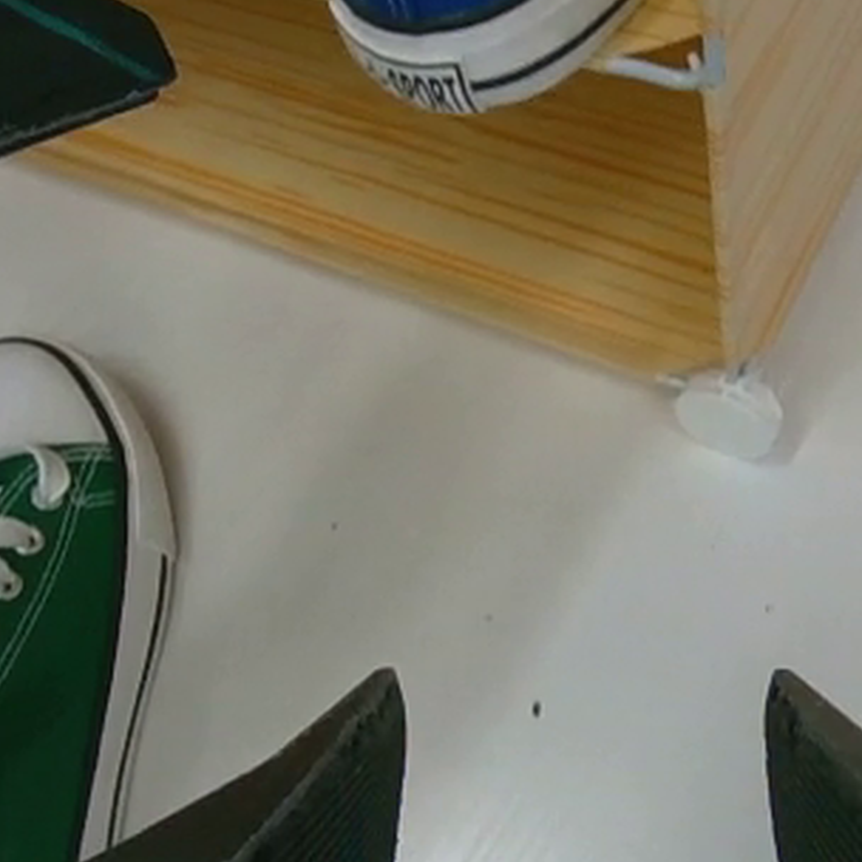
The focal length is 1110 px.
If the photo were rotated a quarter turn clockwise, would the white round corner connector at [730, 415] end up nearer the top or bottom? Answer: bottom
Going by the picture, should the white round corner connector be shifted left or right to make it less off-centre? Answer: left
